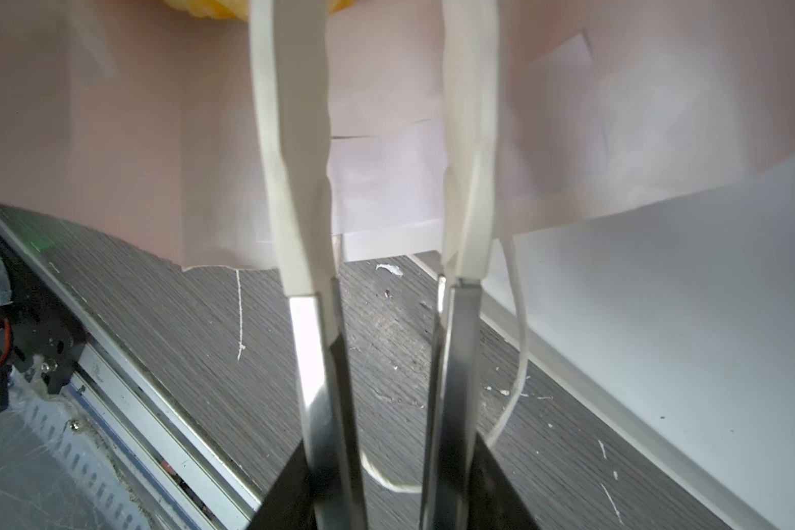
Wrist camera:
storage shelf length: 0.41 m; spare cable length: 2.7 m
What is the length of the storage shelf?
The storage shelf is 0.41 m long.

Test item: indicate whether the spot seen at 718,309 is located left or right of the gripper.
right

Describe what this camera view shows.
Two long gripper fingers, with pale tips and shiny metal bases, reach up through the middle of the view. Behind them is a pale pinkish sheet of paper or thin material, with a bit of something yellow-orange at the top. Below is a grey streaked surface with small white scraps, a white wall or panel to the right, and metal rails and other equipment at the lower left.

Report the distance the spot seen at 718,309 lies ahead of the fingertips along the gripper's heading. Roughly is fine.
0.06 meters

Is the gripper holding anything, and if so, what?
Possibly a pale, papery sheet or bag

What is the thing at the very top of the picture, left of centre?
Something yellow-orange and bumpy, only partly visible

